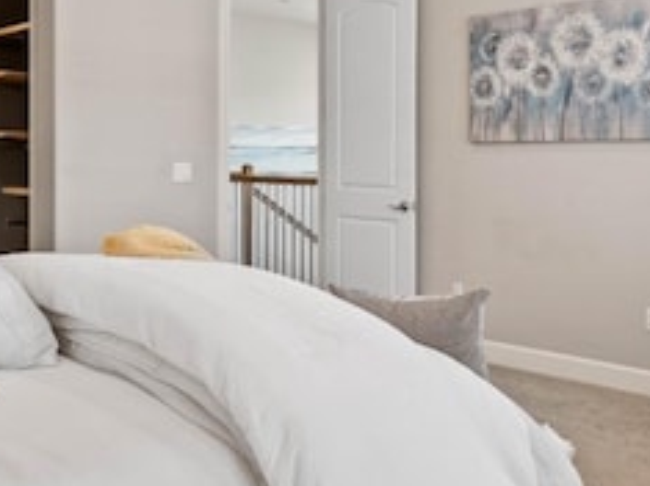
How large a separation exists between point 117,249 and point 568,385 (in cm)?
219

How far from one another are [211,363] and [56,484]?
11.3 inches

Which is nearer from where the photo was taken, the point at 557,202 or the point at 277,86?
the point at 557,202

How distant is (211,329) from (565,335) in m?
3.16

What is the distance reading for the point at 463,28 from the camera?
15.4 feet

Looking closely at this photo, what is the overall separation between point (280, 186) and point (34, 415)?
4.68 meters

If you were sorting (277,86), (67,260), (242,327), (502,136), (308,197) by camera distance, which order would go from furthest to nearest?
(277,86), (308,197), (502,136), (67,260), (242,327)

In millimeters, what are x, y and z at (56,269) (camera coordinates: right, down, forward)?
(-583, 49, 2090)

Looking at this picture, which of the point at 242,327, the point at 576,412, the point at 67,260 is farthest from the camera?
the point at 576,412

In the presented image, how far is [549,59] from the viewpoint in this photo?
4279mm

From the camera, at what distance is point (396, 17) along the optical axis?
4.87 meters

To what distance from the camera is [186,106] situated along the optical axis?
470 centimetres

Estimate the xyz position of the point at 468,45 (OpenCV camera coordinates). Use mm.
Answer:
(781, -1072, 4662)

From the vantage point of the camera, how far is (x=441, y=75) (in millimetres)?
4841

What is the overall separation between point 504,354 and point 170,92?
2.20 meters

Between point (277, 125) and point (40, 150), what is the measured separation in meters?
4.22

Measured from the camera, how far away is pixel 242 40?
323 inches

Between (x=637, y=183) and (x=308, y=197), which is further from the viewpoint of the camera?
(x=308, y=197)

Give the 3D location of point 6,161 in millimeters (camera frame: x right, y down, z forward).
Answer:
(-2002, -548, 6007)

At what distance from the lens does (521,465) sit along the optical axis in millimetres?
1688

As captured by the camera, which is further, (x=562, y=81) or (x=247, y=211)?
(x=247, y=211)

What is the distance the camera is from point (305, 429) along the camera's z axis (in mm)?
1376

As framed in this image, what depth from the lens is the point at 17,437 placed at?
1507 millimetres
